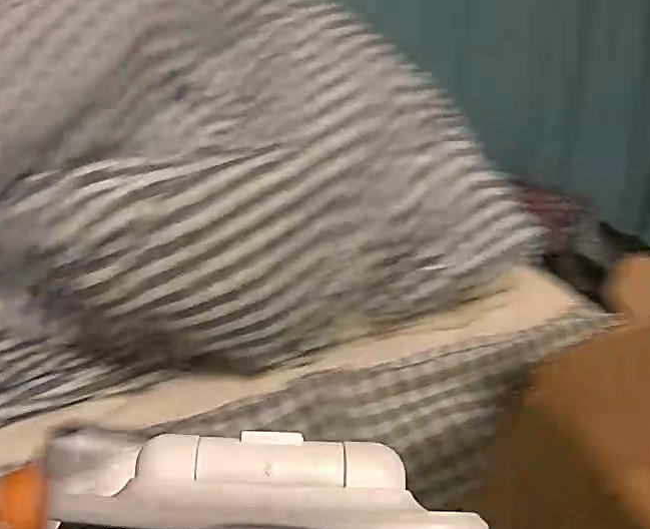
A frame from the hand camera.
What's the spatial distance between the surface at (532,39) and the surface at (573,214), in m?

The distance is about 0.605 meters.

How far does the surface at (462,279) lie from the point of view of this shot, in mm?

I'd estimate 583 millimeters.

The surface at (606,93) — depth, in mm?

About 2066 millimeters from the camera.

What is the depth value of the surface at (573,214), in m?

That's 2.007 meters.

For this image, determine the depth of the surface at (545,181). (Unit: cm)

Close to 216.6 centimeters.

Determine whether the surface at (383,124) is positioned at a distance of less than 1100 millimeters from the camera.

Yes

